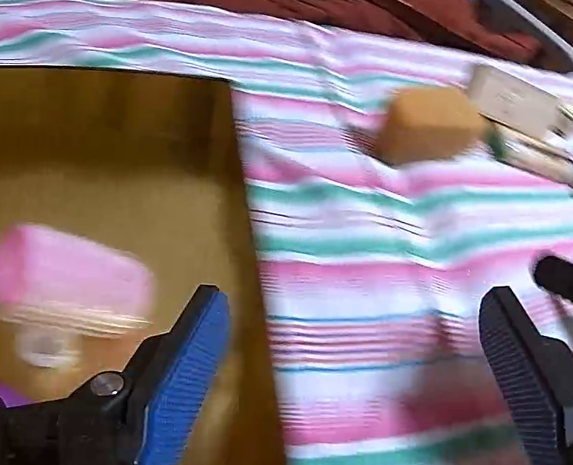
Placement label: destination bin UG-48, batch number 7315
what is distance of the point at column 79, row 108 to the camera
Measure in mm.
Approximately 297 mm
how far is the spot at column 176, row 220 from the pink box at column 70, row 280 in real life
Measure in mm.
Approximately 112 mm
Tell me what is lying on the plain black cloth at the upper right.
The cloth there is striped in pink, white and green, not plain black, and an orange-brown block and some pale objects lie on it.
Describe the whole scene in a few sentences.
A blurry view from a gripper shows a striped cloth in pink, white, green and blue, with a brown open container or tray on the left. A pink object and a small pale item sit inside the brown area, while an orange-brown block and some pale objects lie on the cloth at the upper right. Dark red fabric is visible at the top, and two gripper fingers reach in from the bottom.
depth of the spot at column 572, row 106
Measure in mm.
Approximately 480 mm
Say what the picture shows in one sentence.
The picture shows a gripper above a striped cloth with a brown container on the left and several small objects scattered around.
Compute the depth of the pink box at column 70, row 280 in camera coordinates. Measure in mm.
Approximately 172 mm
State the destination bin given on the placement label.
Bin UG-48
